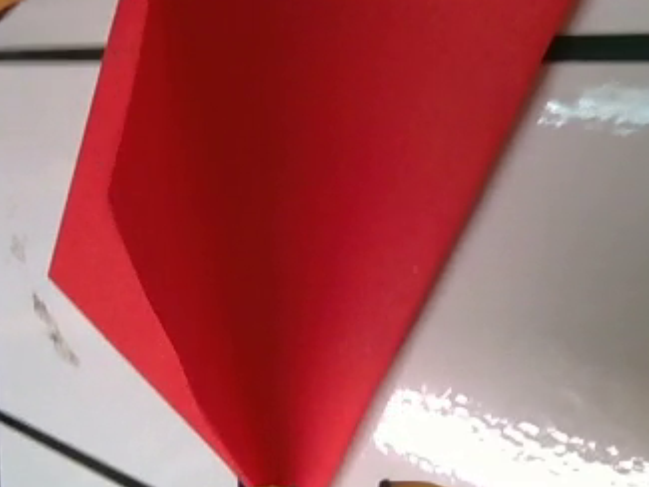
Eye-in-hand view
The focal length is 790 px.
Operator: From where this photo was taken, how far away is the spot at pixel x=528, y=126?
A: 116 millimetres
B: 55 millimetres
C: 242 millimetres
D: 506 millimetres
Robot: A: 116 millimetres
Operator: How far apart, point to point, are the spot at pixel x=304, y=200 and the spot at pixel x=528, y=126?
A: 31 millimetres
B: 44 millimetres
Robot: B: 44 millimetres
Operator: Of the spot at pixel x=632, y=406 and the spot at pixel x=304, y=200, which has the smaller depth?
A: the spot at pixel x=304, y=200
B: the spot at pixel x=632, y=406
Robot: B: the spot at pixel x=632, y=406
Operator: Tell me: the spot at pixel x=366, y=308 or the spot at pixel x=202, y=452, which is nearer the camera?
A: the spot at pixel x=202, y=452
B: the spot at pixel x=366, y=308
Robot: B: the spot at pixel x=366, y=308
